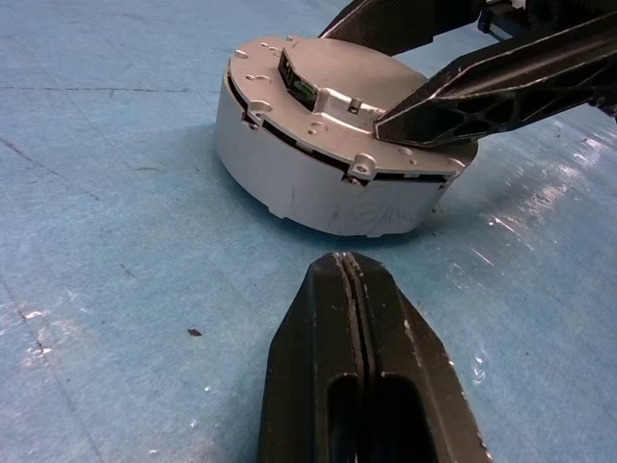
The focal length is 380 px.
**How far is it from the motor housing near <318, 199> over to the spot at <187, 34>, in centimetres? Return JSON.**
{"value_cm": 17}

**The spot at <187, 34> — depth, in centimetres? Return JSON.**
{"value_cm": 22}

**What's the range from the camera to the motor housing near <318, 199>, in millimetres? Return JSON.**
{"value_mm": 116}

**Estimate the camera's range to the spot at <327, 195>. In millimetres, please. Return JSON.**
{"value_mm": 115}

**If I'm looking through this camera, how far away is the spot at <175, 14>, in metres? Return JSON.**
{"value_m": 0.24}

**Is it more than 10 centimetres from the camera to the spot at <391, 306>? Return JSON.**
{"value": false}

